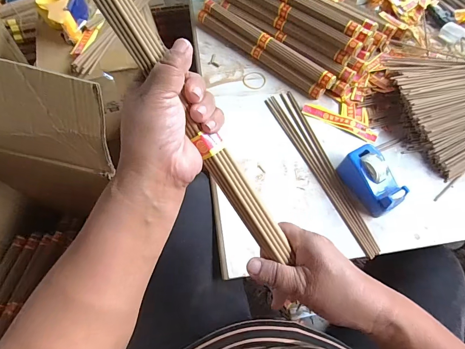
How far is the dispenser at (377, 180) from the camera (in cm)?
46.0
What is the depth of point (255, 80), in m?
0.587
